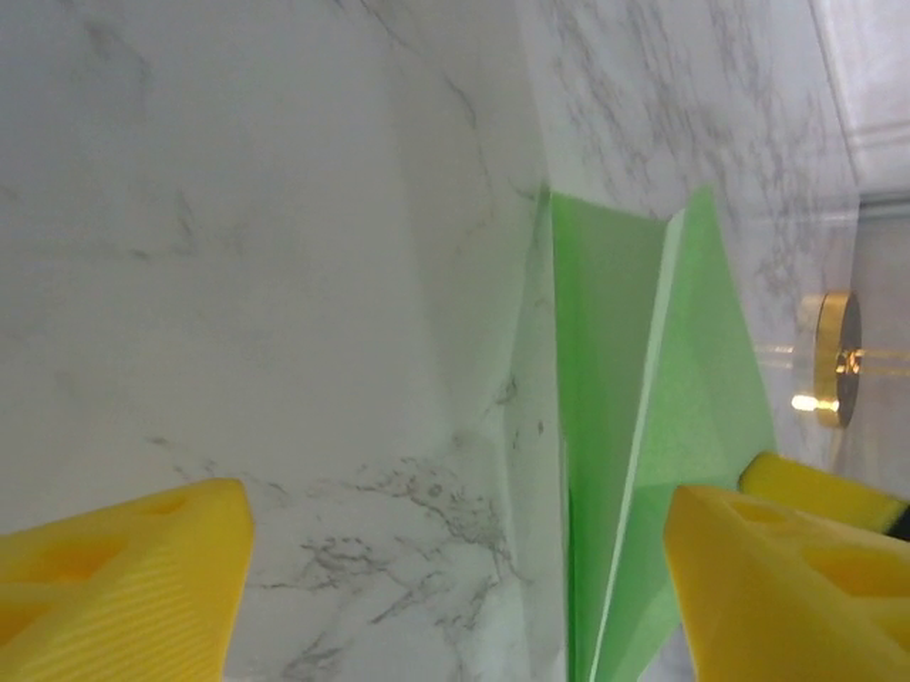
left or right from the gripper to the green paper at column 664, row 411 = Right
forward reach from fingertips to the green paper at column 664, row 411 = 3 in
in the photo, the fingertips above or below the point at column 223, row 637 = Above
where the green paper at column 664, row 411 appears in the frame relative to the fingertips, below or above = Above
